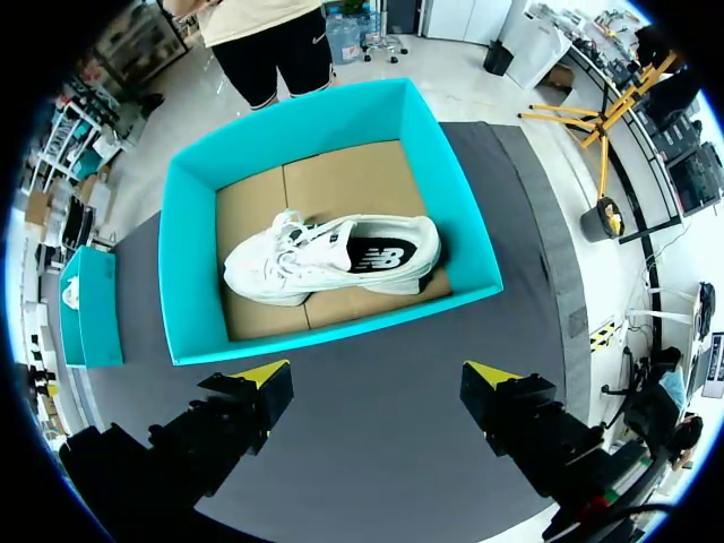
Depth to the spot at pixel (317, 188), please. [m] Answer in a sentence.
In this image, the depth of the spot at pixel (317, 188) is roughly 0.353m.
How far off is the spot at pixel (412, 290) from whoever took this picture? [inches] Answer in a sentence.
From where the picture was taken, the spot at pixel (412, 290) is about 12.7in away.
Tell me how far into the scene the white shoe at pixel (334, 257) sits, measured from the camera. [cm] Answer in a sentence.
The depth of the white shoe at pixel (334, 257) is 22.3cm.
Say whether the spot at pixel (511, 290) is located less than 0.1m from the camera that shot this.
No
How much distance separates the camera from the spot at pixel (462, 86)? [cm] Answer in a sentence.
The estimated depth of the spot at pixel (462, 86) from the camera is 132.9cm.
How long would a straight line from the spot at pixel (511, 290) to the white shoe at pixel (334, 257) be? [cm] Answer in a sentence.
The vector from the spot at pixel (511, 290) to the white shoe at pixel (334, 257) has a length of 28.8cm.
